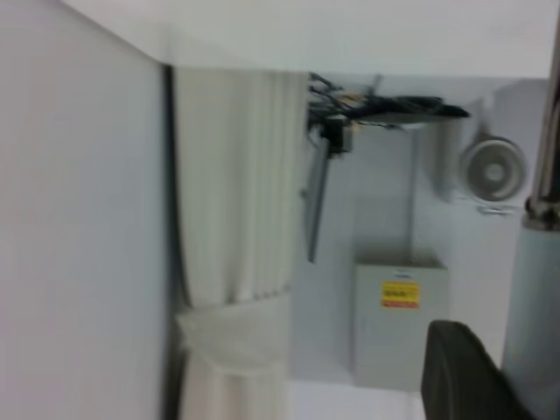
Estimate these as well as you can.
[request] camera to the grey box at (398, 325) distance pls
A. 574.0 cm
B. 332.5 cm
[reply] B
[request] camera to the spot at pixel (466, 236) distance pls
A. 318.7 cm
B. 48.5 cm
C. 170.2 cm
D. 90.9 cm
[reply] A
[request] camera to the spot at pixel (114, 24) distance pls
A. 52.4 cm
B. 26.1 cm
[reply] A
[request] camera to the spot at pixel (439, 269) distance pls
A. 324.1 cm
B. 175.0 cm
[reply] A
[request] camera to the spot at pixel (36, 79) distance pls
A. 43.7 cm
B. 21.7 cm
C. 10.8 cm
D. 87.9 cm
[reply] A
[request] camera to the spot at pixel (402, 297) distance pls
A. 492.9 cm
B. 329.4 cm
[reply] B
